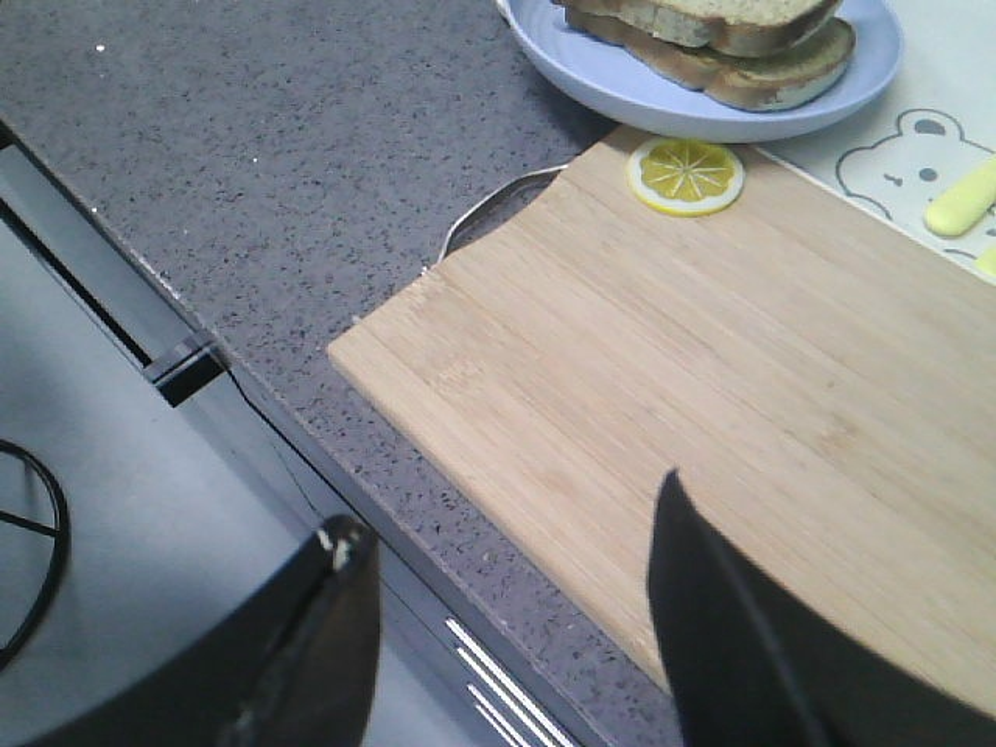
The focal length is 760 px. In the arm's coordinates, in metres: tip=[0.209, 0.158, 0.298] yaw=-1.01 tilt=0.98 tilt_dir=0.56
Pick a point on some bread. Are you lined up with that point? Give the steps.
Bread: at (786, 78)
Going straight down, the gripper lands: below the picture
Error right in the picture ≈ 0.151 m
Error up in the picture ≈ 0.309 m
Picture right, in the arm's axes = (cos(yaw), sin(yaw)) = (cos(-1.01), sin(-1.01)) = (0.532, -0.847)
Picture up, in the arm's axes = (-sin(yaw), cos(yaw)) = (0.847, 0.532)
Move = error right · picture right + error up · picture up = 0.151 · (0.532, -0.847) + 0.309 · (0.847, 0.532) = (0.342, 0.036) m
Goal = tip + move = (0.209, 0.158) + (0.342, 0.036) = (0.551, 0.194) m
Length of the move = √(0.342² + 0.036²) = 0.344 m
Lined up (within 0.02 m)? 0.344 ≥ 0.02, so no
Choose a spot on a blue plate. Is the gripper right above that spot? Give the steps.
Blue plate: at (579, 55)
Going straight down, the gripper lands: below the picture
Error right in the picture ≈ 0.049 m
Error up in the picture ≈ 0.356 m
Picture right, in the arm's axes = (cos(yaw), sin(yaw)) = (cos(-1.01), sin(-1.01)) = (0.532, -0.847)
Picture up, in the arm's axes = (-sin(yaw), cos(yaw)) = (0.847, 0.532)
Move = error right · picture right + error up · picture up = 0.049 · (0.532, -0.847) + 0.356 · (0.847, 0.532) = (0.328, 0.148) m
Goal = tip + move = (0.209, 0.158) + (0.328, 0.148) = (0.537, 0.306) m
Length of the move = √(0.328² + 0.148²) = 0.360 m
Lined up (within 0.02 m)? 0.360 ≥ 0.02, so no
